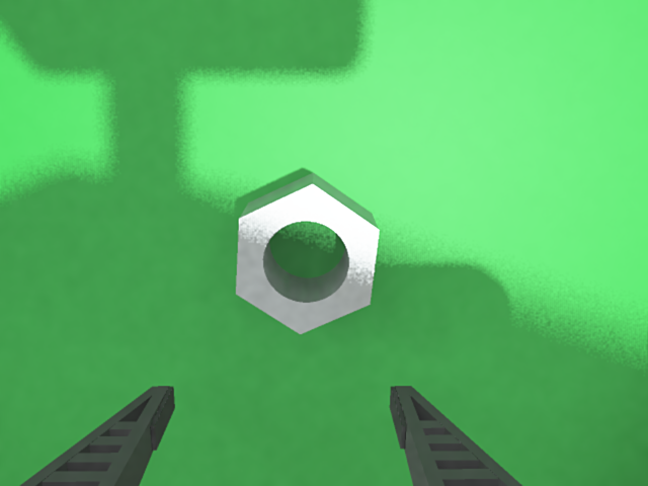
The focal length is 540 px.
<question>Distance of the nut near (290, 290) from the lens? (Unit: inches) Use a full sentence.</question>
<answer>The estimated depth of the nut near (290, 290) from the camera is 5.3 in.</answer>
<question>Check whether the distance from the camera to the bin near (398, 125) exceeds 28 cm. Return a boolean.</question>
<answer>False</answer>
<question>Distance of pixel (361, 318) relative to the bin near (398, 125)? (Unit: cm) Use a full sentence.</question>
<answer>A straight line from the bin near (398, 125) to pixel (361, 318) would be 5.3 cm long.</answer>
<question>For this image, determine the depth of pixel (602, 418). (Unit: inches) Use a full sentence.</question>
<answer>Seen from the camera, pixel (602, 418) lies at a depth of 6.2 in.</answer>
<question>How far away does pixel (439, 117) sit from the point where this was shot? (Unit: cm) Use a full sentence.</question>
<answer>The depth of pixel (439, 117) is 13.3 cm.</answer>
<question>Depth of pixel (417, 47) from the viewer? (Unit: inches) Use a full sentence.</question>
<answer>Measured from the camera, pixel (417, 47) is 5.0 in away.</answer>
